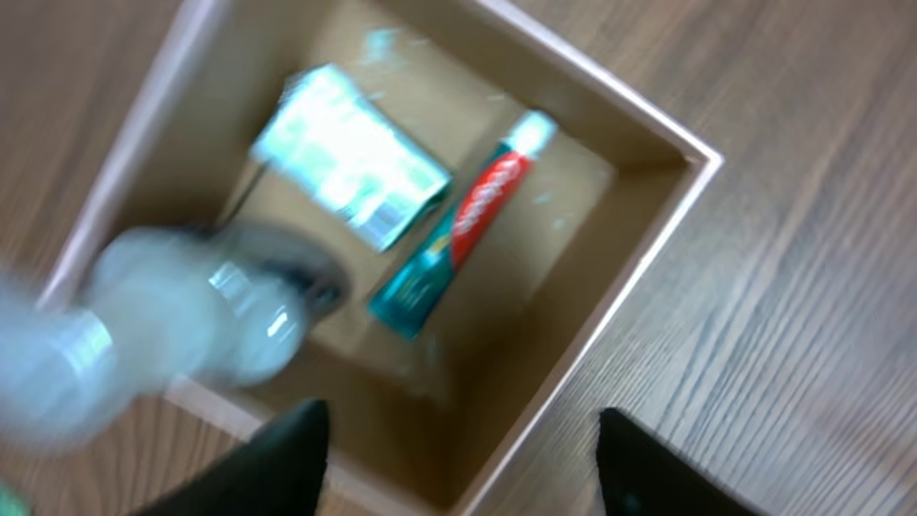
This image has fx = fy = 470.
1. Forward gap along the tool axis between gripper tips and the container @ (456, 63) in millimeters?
208 mm
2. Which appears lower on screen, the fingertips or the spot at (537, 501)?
the spot at (537, 501)
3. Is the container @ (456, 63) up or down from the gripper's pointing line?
up
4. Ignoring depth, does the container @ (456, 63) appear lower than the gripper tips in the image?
no
